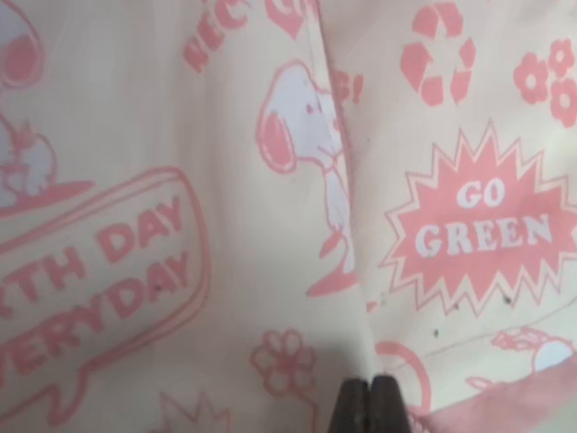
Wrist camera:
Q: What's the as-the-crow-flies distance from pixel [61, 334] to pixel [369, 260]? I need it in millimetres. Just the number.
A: 81
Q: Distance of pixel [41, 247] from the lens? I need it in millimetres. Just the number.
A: 118
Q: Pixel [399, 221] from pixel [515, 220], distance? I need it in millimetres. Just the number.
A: 45
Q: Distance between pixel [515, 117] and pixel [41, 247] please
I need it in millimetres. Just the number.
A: 141
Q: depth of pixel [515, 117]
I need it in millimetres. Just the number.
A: 135
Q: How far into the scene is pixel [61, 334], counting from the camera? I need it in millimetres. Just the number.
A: 122
